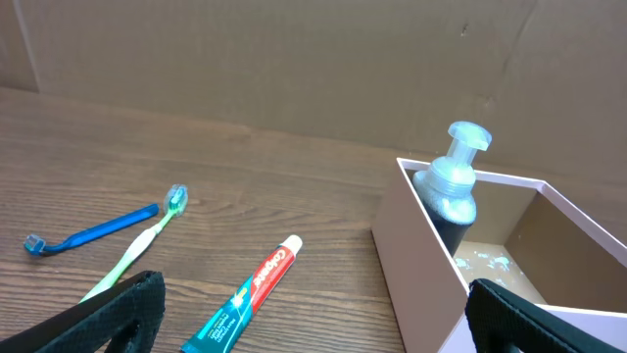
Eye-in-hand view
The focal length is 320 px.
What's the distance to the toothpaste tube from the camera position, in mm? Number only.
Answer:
237
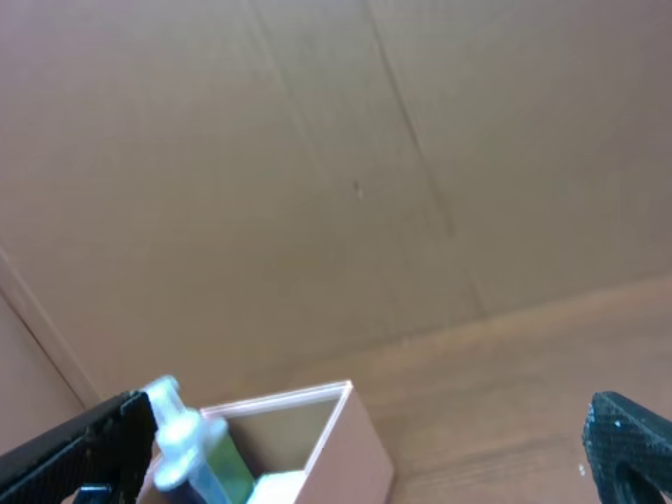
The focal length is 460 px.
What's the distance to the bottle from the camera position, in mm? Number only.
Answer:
399
